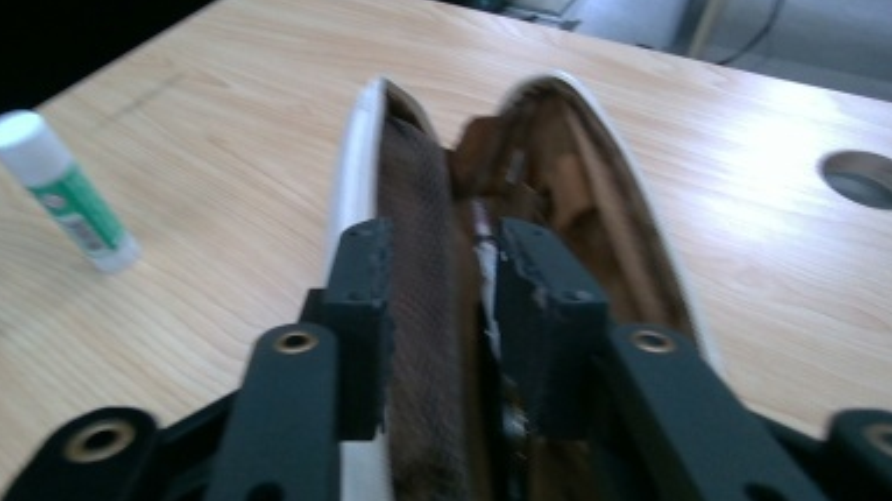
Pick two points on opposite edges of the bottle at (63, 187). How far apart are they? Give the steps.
Physical size ≈ 2.3 cm
Edge pixels: (44, 206), (79, 173)
Size in pixels = √((79 − 44)² + (206 − 173)²) = 48 px
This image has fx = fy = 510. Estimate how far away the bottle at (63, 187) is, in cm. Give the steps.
Depth = focal length × physical size / size in pixels = 510 × 2.3 / 48 = 24.4 cm
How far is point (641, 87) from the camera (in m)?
0.363
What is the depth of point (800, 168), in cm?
30.0
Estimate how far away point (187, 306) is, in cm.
27.3
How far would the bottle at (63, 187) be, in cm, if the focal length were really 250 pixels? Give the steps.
Depth = focal length × physical size / size in pixels = 250 × 2.3 / 48 = 12.0 cm
